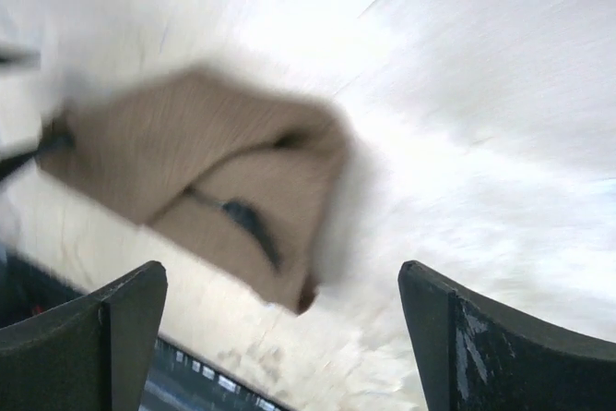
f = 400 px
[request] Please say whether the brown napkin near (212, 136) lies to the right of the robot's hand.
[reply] no
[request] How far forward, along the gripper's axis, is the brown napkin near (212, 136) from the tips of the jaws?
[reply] 112 mm ahead.
